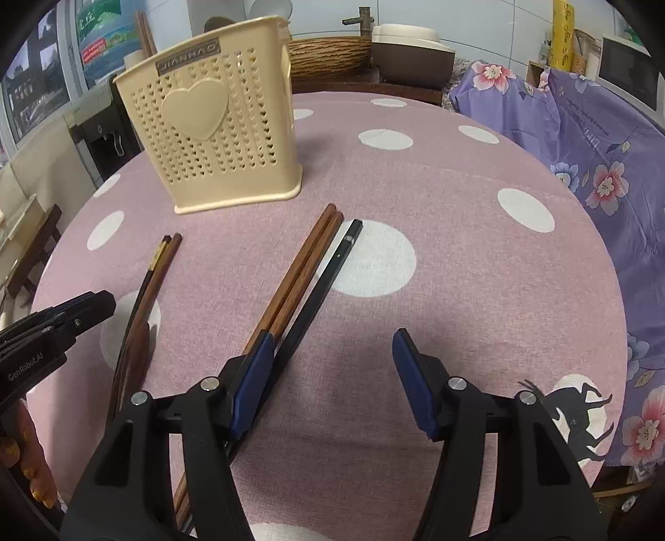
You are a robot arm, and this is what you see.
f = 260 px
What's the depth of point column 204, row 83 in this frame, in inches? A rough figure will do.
5
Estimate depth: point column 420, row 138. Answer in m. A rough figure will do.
0.29
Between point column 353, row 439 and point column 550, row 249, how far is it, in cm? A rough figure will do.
22
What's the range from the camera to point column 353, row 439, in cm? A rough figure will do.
10
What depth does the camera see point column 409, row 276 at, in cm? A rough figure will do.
16
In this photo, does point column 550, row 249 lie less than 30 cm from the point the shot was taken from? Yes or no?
yes
